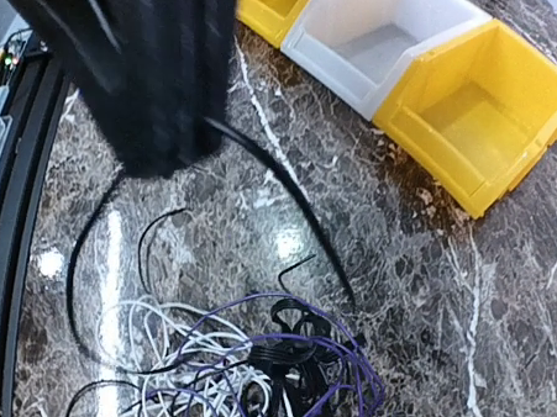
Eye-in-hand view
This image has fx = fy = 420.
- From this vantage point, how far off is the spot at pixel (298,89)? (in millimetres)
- 401 mm
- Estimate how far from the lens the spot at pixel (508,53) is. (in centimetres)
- 36.2 cm
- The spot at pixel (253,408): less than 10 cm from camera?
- nope
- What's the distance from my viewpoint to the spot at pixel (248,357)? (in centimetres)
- 26.9 cm
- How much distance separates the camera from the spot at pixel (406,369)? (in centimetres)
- 26.9 cm
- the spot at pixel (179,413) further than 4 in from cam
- yep
